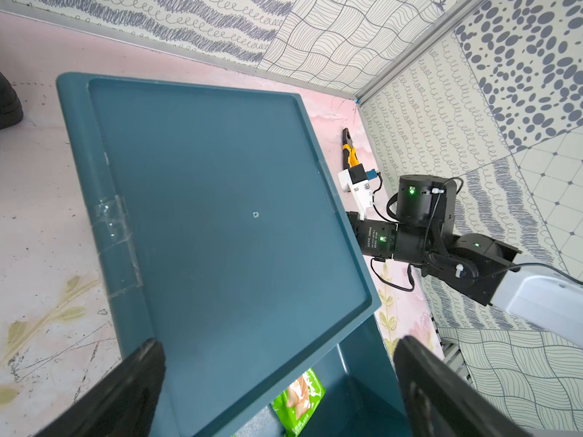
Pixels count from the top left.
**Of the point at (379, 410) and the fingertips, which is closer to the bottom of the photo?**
the point at (379, 410)

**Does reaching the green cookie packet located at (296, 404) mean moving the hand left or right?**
right

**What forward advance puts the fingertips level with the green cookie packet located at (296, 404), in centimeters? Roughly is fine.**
5 cm

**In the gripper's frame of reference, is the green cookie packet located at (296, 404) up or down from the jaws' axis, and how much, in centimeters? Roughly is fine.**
14 cm down

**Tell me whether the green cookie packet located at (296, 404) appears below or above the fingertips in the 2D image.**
below

